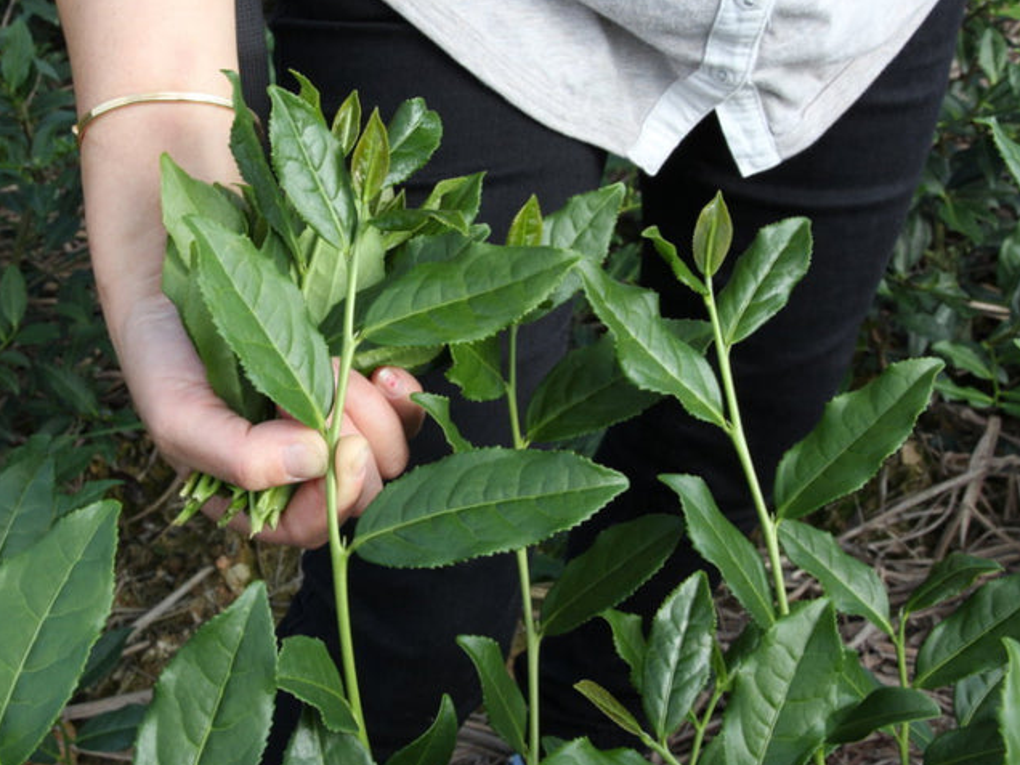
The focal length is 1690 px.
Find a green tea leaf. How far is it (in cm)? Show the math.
Position in the image: (480, 505)
Edges: (352, 544), (621, 477)
Size in pixels = √((621 − 352)² + (544 − 477)²) = 277 px
Physical size ≈ 8.4 cm
Distance from the camera = focal length × physical size ÷ size in pixels = 1690 × 8.4 ÷ 277 = 51.2 cm
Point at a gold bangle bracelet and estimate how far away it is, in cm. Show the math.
Position in the image: (148, 100)
Edges: (77, 121), (230, 98)
Size in pixels = √((230 − 77)² + (121 − 98)²) = 155 px
Physical size ≈ 7.0 cm
Distance from the camera = focal length × physical size ÷ size in pixels = 1690 × 7.0 ÷ 155 = 76.3 cm
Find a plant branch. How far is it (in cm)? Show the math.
Position in the image: (329, 491)
Edges: (353, 241), (368, 746)
Size in pixels = √((368 − 353)² + (746 − 241)²) = 505 px
Physical size ≈ 15.0 cm
Distance from the camera = focal length × physical size ÷ size in pixels = 1690 × 15.0 ÷ 505 = 50.2 cm
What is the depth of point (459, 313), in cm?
52.0
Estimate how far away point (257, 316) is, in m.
0.509
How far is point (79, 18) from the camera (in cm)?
76.1
